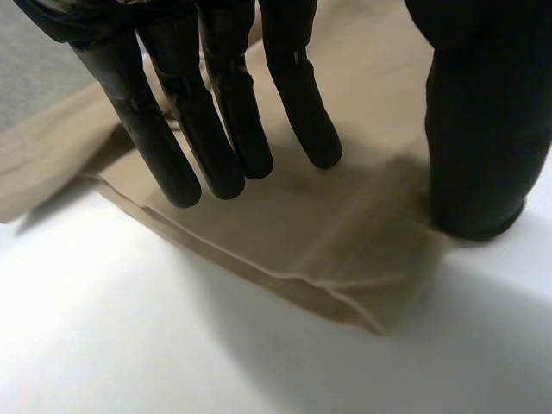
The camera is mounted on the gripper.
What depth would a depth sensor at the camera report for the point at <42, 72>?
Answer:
Approx. 60.7 centimeters
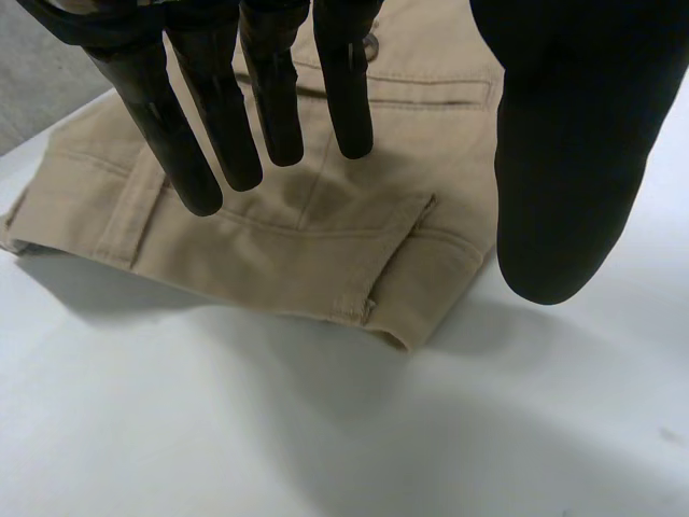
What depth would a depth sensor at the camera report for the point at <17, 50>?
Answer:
Approx. 58.2 centimeters
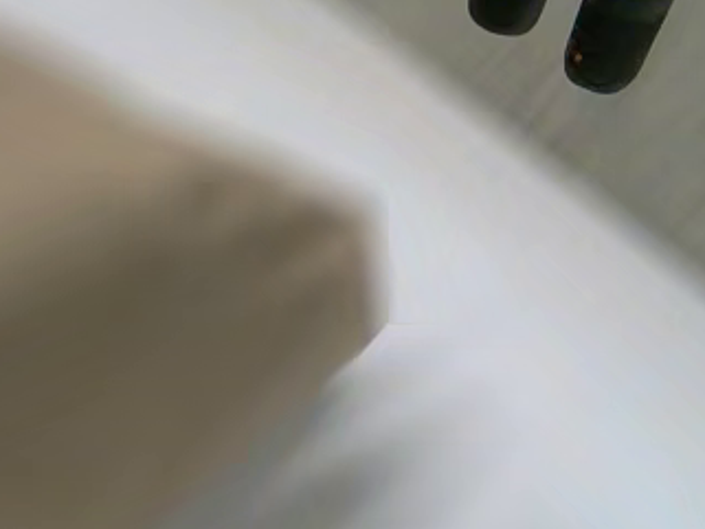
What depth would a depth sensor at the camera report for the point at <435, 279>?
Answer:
Approx. 46.5 centimeters
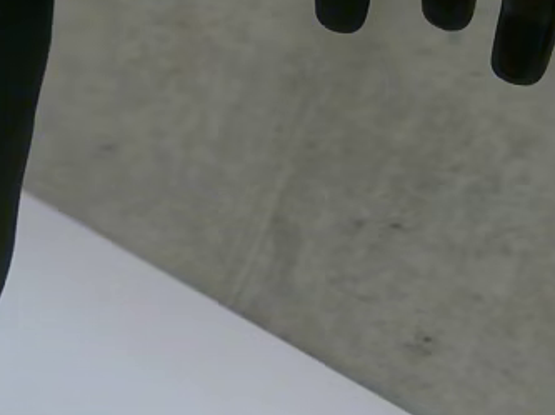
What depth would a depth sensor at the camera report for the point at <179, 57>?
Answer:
Approx. 74.0 centimeters
